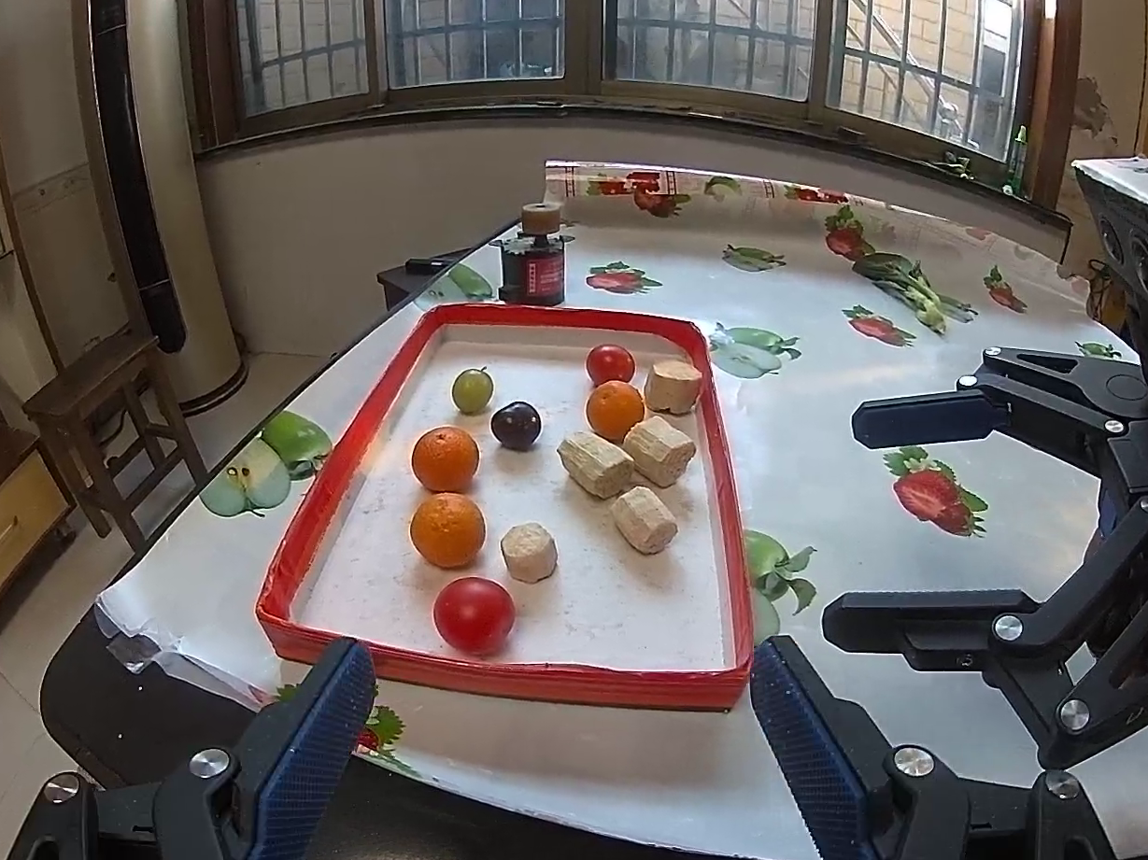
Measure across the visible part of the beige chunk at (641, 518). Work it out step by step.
Actual size ≈ 3.2 cm
Edges: (622, 495), (665, 546)
Size in the image = √((665 - 622)² + (546 - 495)²) = 67 px
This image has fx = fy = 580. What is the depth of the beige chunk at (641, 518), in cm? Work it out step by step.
Distance from the camera = focal length × actual size / size in the image = 580 × 3.2 / 67 = 27.7 cm
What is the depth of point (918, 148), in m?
1.11
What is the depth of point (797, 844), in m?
0.17
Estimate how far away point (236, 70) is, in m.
1.41
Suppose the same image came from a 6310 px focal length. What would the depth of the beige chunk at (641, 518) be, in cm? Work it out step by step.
Distance from the camera = focal length × actual size / size in the image = 6310 × 3.2 / 67 = 301.4 cm
